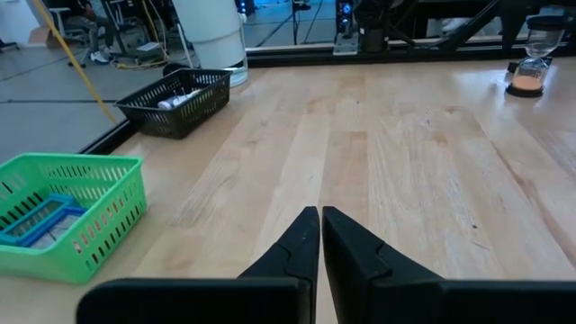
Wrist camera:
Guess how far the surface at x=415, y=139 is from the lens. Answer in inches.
In camera coordinates, the surface at x=415, y=139 has a depth of 13.9 in.
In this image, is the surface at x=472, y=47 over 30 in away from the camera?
no
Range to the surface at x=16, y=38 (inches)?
From where the picture was taken, the surface at x=16, y=38 is about 188.7 in away.
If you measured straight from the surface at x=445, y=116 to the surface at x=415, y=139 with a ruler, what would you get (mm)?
The real-world distance between the surface at x=445, y=116 and the surface at x=415, y=139 is approximately 79 mm.
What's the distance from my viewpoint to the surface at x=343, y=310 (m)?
The camera sees the surface at x=343, y=310 at a depth of 0.079 m.
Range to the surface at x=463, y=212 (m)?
Measured from the camera, the surface at x=463, y=212 is 0.253 m away.
